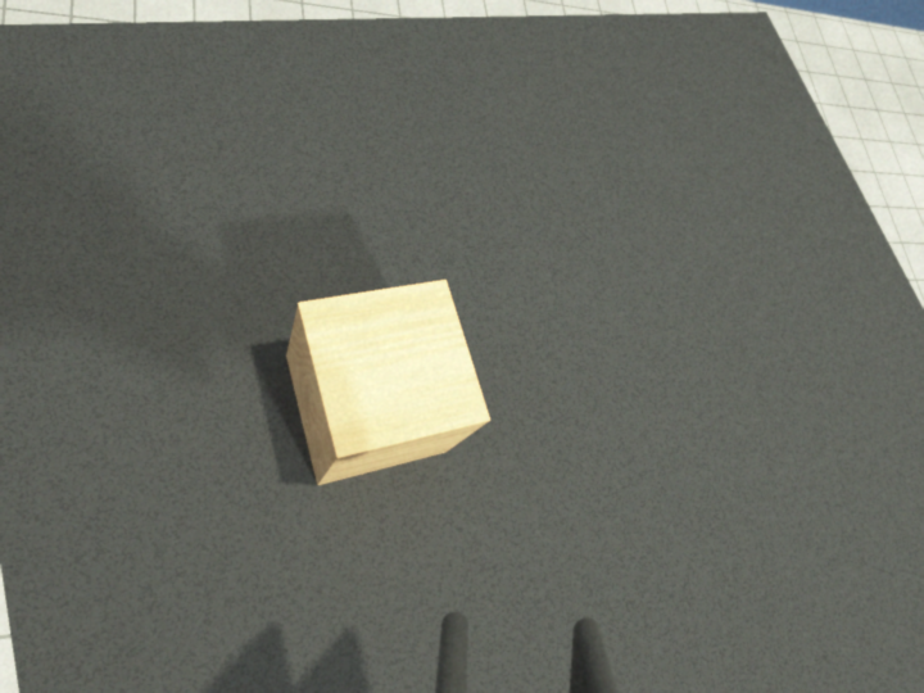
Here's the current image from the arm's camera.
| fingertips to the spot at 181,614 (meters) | 0.121 |
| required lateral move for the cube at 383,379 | left |
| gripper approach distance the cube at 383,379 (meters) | 0.076 |
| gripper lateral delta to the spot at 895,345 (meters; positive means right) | 0.195 |
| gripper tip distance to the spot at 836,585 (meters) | 0.207 |
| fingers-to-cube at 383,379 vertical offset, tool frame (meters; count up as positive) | 0.039 |
